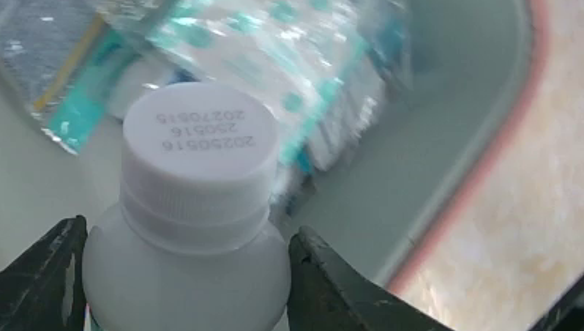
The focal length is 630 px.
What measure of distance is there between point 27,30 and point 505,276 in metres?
0.354

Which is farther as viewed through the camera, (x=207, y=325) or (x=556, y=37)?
(x=556, y=37)

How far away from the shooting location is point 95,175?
25.1 cm

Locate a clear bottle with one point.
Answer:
[183, 292]

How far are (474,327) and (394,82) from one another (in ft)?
0.649

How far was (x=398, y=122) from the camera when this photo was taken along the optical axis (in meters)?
0.313

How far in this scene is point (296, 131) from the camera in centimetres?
27.0

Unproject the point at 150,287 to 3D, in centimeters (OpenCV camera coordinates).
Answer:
(-2.7, 2.3, 11.6)

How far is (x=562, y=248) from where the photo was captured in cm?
48.7

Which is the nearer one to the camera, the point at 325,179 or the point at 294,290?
the point at 294,290

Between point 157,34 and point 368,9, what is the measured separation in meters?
0.129

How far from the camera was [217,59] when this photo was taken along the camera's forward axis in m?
0.232

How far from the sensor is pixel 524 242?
45.7cm

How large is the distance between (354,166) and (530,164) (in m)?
0.186

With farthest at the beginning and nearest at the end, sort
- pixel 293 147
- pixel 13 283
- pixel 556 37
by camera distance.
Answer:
pixel 556 37, pixel 293 147, pixel 13 283

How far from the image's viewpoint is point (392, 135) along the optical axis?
30.9cm

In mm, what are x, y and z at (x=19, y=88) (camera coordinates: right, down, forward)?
(-98, -28, 216)

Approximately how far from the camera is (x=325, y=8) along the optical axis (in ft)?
0.849
